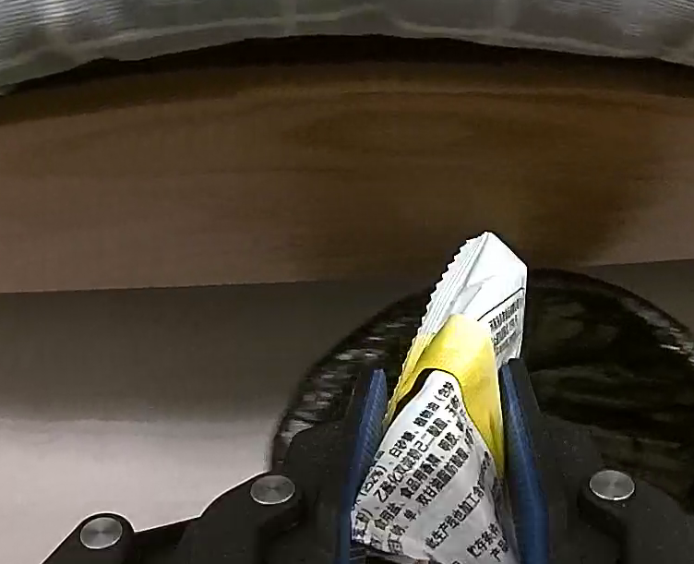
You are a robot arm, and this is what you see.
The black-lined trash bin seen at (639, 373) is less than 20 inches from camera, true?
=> yes
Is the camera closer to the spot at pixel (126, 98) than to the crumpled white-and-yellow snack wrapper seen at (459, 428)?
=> no
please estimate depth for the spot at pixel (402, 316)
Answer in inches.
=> 11.7 inches
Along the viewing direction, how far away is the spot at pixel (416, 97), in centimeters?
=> 15.8 centimeters
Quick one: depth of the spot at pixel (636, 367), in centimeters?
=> 32.0 centimeters
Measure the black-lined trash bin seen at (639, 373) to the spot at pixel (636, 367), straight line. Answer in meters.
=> 0.004 meters
